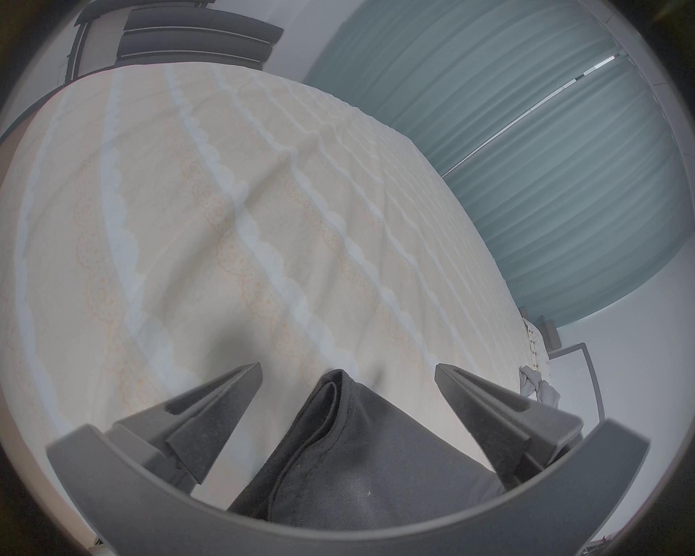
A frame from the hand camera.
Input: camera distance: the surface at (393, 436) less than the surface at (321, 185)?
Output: Yep.
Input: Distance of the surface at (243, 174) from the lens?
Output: 0.121 m.
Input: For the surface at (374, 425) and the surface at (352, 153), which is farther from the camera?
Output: The surface at (352, 153).
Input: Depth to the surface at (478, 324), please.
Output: 0.306 m.
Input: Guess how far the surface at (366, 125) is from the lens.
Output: 0.445 m.
